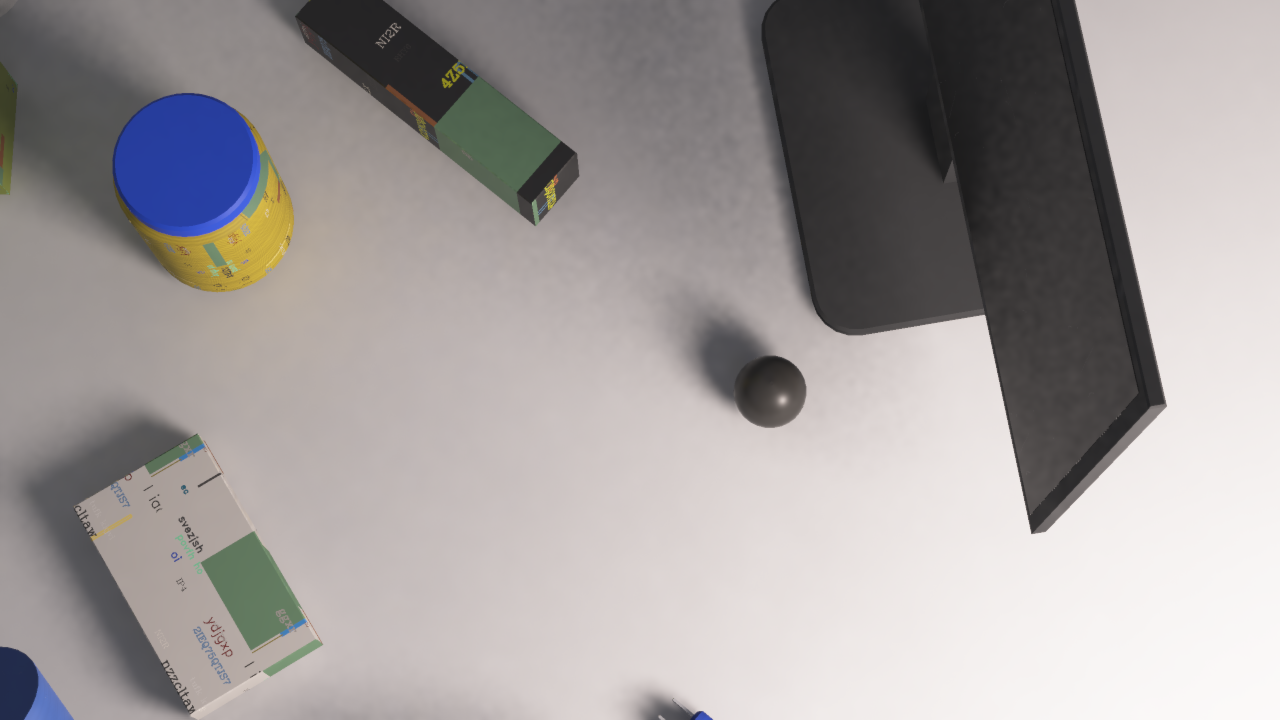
In camera coordinates, the point at (410,370) has a depth of 4.7 feet.
The camera's distance to the box at (443,101) comes out to 4.7 feet.
The photo places the ball at (770,391) at a depth of 4.6 feet.
By my estimate, the jar at (202,192) is 4.4 feet from the camera.
